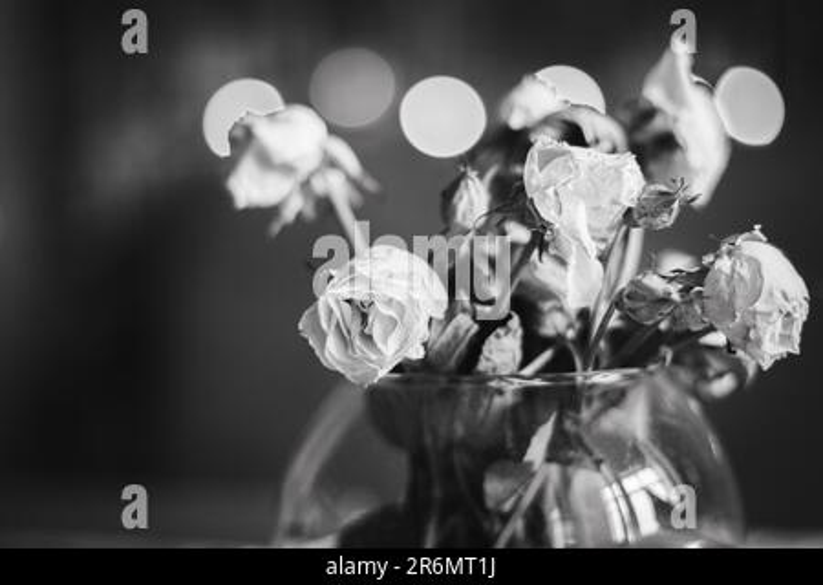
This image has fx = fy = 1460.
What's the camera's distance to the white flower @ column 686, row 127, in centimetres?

49.7

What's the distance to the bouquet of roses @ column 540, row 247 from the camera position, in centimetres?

45.0

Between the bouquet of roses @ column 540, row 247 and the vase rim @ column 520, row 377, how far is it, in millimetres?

40

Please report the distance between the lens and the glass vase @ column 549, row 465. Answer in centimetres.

46.1

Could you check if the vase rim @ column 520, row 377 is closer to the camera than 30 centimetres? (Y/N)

N

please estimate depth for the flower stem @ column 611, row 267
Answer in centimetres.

49.1

